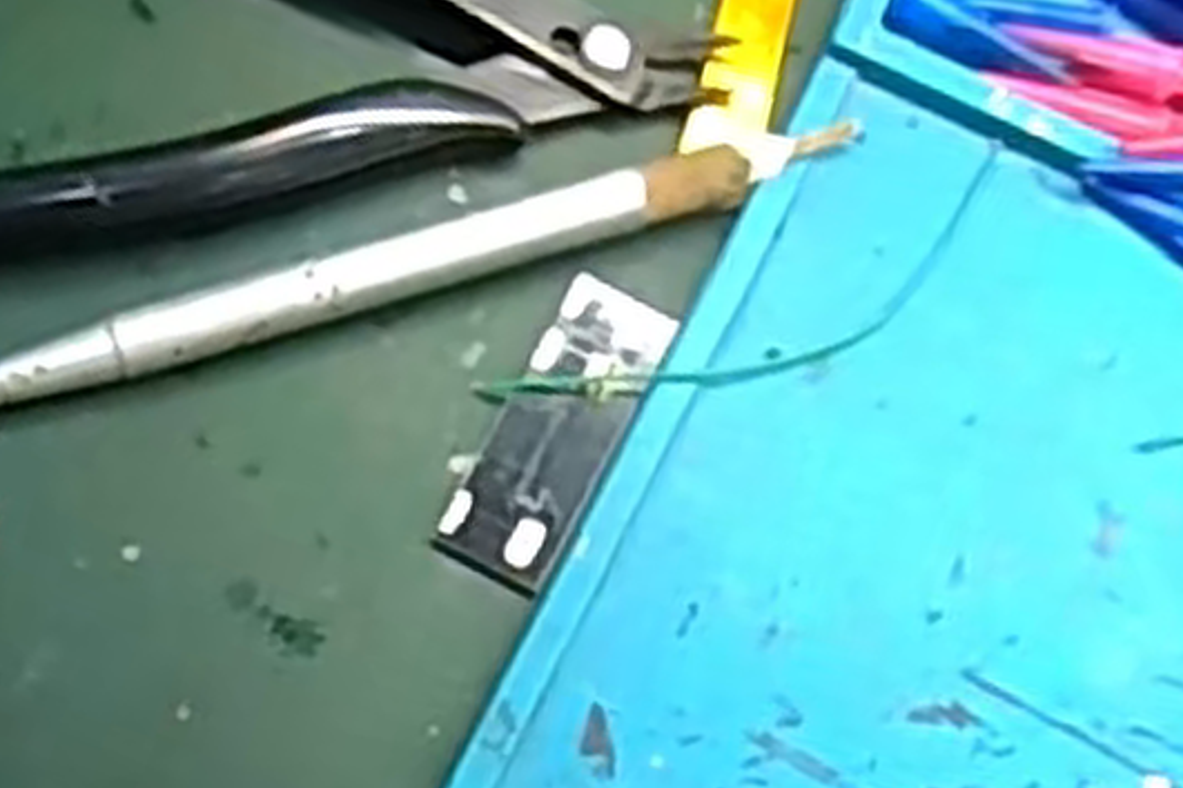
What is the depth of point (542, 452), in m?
0.236
